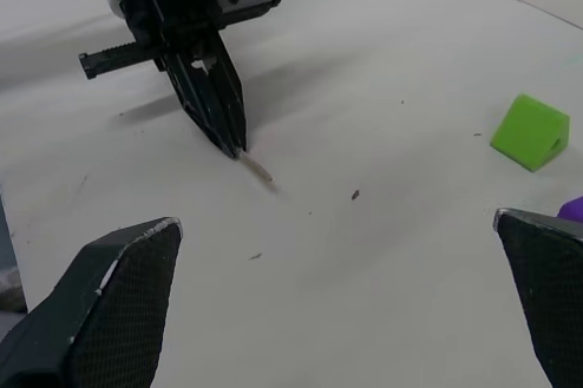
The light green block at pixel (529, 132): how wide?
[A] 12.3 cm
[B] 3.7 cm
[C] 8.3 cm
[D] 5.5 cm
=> [B]
